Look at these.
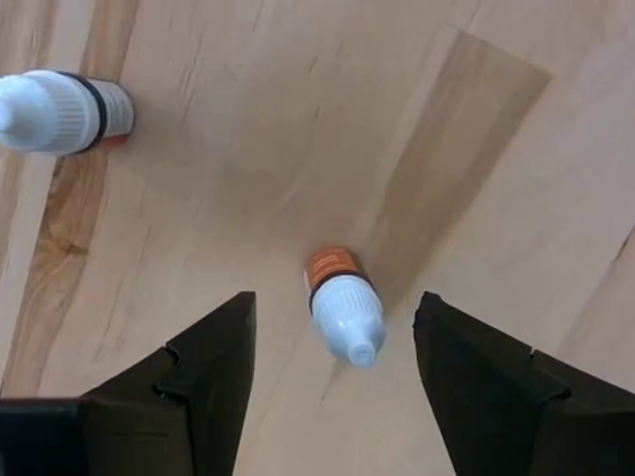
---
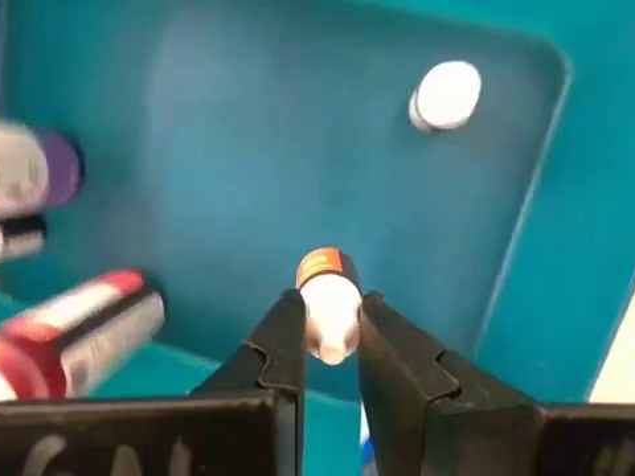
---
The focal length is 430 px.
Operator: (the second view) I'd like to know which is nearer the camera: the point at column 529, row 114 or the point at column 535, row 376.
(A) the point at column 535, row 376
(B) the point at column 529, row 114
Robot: (A) the point at column 535, row 376
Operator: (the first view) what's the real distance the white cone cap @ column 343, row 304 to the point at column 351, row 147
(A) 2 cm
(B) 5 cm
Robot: (B) 5 cm
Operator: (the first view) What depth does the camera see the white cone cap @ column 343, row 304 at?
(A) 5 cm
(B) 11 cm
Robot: (B) 11 cm
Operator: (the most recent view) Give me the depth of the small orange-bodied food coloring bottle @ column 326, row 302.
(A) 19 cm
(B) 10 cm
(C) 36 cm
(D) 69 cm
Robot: (B) 10 cm
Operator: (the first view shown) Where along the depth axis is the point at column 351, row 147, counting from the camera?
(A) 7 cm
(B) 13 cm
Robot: (B) 13 cm
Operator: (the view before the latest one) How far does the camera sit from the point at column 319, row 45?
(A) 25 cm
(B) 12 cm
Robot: (B) 12 cm
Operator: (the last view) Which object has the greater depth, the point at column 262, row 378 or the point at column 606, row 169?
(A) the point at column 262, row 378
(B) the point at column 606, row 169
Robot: (B) the point at column 606, row 169
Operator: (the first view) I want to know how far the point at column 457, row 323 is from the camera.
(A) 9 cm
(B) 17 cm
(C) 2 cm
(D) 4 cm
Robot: (A) 9 cm
